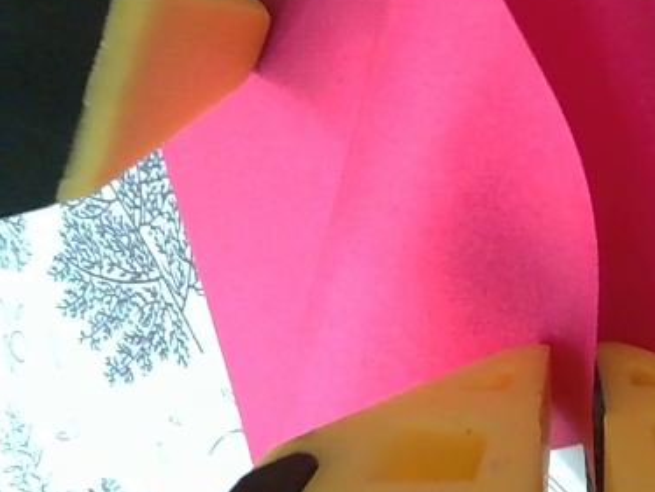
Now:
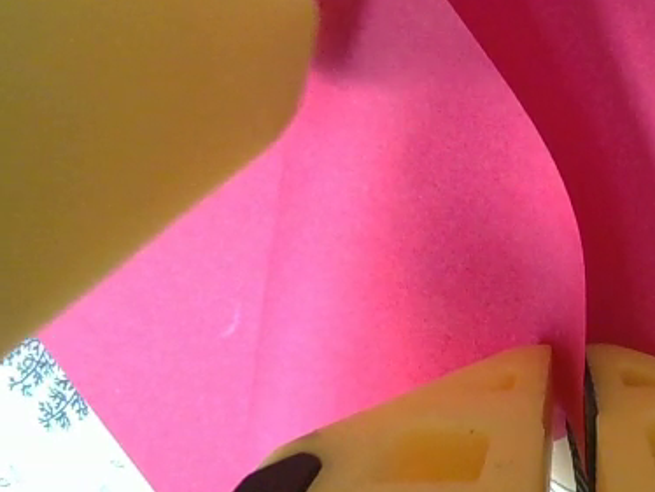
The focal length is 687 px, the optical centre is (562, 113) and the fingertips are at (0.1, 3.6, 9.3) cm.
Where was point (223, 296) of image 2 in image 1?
[295, 245]
